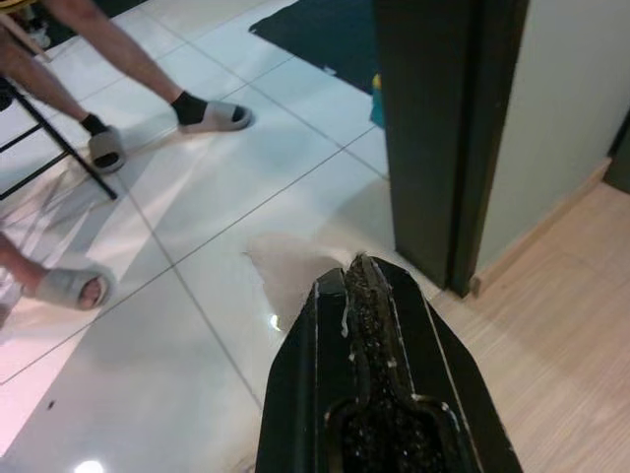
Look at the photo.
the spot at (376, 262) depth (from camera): 9.1 centimeters
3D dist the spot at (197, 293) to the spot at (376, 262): 88.7 centimeters
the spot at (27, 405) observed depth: 83.6 centimeters
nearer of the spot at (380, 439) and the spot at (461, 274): The spot at (380, 439)
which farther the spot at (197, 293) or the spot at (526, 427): The spot at (197, 293)
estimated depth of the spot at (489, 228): 64.4 centimeters
